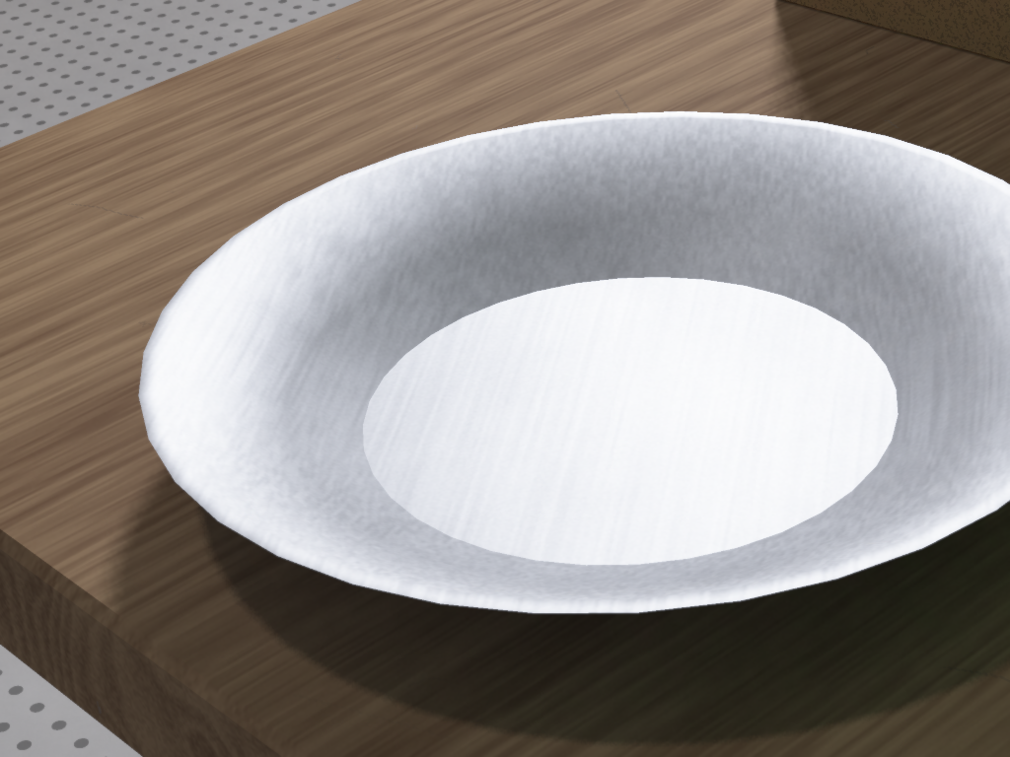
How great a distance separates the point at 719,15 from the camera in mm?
570

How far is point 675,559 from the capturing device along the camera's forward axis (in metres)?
0.373

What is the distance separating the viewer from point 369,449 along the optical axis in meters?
0.408

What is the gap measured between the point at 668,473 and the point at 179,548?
8.4 cm

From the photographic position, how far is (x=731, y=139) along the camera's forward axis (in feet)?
1.526

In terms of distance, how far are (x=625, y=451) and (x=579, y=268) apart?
64 mm

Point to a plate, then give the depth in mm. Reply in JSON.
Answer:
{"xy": [602, 364], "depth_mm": 426}

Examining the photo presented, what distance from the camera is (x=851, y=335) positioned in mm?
427

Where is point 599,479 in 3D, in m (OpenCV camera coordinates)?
(0.016, 0.017, 0.394)

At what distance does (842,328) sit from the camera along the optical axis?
0.429 meters

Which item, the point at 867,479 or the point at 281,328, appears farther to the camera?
the point at 281,328

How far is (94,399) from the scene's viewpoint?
43.9 centimetres

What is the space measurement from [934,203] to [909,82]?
0.315 feet

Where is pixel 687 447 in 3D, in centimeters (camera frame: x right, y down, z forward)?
(3.1, 1.2, 40.0)

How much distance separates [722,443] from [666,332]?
1.55 inches

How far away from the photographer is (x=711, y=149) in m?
0.465

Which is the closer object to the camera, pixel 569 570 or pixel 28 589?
pixel 569 570

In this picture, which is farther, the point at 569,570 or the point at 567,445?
the point at 567,445
